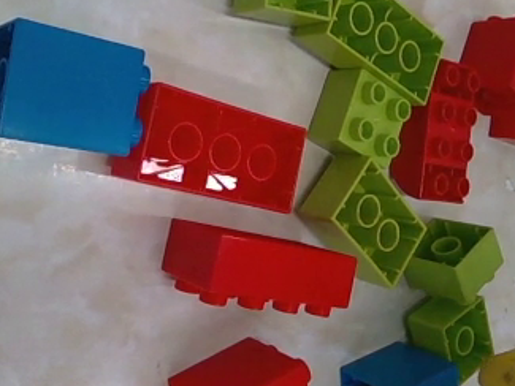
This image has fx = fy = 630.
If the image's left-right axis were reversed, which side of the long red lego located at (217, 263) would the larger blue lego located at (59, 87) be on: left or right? Right
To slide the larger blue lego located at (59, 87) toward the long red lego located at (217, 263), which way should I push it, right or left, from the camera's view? Right
